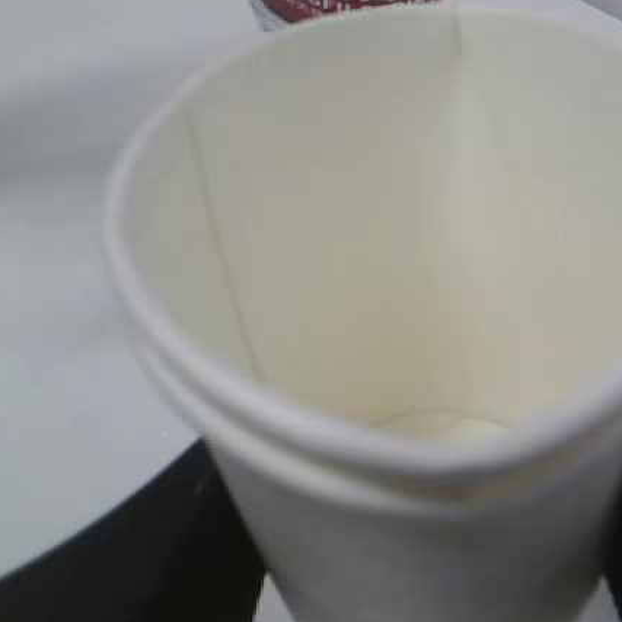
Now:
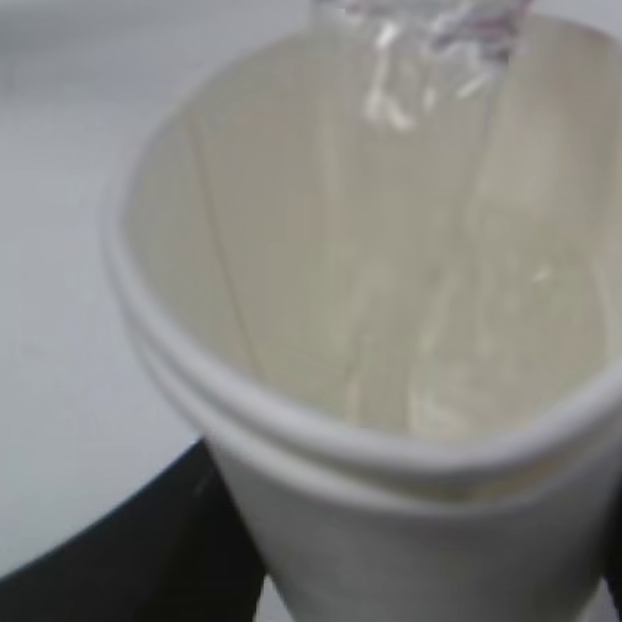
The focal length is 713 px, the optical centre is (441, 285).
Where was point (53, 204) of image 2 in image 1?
out of view
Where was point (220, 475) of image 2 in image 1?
on the gripper
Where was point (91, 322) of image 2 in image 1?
[4, 437]
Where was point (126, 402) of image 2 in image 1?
[42, 515]
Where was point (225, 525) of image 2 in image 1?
on the gripper
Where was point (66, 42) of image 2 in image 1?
out of view
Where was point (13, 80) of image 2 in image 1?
out of view
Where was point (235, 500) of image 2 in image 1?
on the gripper
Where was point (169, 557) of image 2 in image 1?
on the gripper
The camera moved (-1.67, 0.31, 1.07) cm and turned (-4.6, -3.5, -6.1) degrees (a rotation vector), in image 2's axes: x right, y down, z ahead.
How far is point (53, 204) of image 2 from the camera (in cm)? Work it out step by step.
Same point in image 1: out of view, so can't triangulate
Depth ≈ 28.4 cm
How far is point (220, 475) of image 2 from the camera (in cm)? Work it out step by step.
Same point in image 1: it moves with the camera, so can't triangulate
Depth ≈ 9.1 cm
